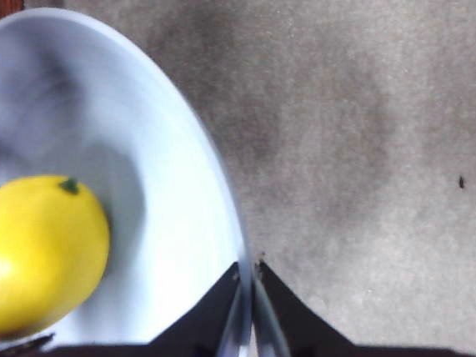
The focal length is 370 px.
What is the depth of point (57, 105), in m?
0.182
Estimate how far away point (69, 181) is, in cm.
17.7
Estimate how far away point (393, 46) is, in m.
0.181
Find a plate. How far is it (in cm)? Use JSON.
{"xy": [167, 208], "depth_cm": 16.6}
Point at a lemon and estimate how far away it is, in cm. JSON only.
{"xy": [32, 251], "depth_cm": 14.9}
